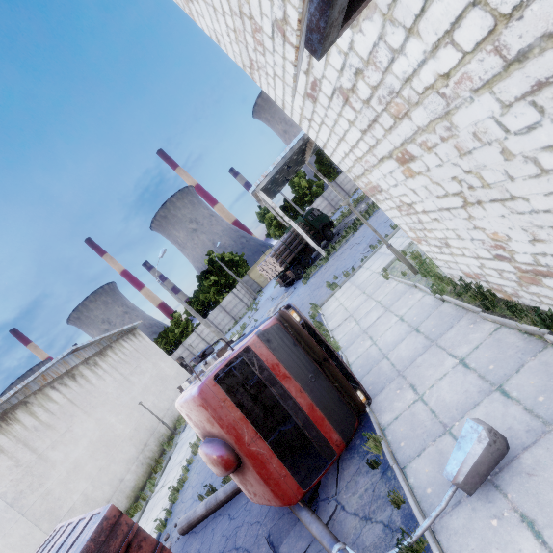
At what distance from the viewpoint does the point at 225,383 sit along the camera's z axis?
6.94m

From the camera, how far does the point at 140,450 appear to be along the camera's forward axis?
59.8ft

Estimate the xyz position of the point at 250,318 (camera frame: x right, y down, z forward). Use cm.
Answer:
(-303, 494, 3568)

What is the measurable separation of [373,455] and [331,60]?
21.2 ft

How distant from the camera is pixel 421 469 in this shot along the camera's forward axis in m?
4.74

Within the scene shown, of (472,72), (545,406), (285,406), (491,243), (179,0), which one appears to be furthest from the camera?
(179,0)

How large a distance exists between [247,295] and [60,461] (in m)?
35.5

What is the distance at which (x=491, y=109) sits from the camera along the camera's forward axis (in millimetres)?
2836

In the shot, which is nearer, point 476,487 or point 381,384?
point 476,487

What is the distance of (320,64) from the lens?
14.6 ft

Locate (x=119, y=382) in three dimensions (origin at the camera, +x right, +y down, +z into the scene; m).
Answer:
(-11.00, 7.49, 21.21)

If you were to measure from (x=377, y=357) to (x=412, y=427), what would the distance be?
2.71 meters

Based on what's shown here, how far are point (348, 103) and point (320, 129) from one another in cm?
181

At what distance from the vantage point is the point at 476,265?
5.89 m

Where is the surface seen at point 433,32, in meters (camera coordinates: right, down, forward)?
(1.31, -2.05, 2.67)

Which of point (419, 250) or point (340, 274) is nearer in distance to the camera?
point (419, 250)

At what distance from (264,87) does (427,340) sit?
6.80m

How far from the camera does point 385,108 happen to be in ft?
13.4

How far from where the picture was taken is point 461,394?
5214mm

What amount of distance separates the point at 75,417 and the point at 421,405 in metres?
18.6

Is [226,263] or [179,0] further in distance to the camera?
[226,263]

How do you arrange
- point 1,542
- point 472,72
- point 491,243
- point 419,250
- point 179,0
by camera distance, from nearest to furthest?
point 472,72 < point 491,243 < point 179,0 < point 419,250 < point 1,542

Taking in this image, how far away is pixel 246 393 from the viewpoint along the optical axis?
7.30 metres
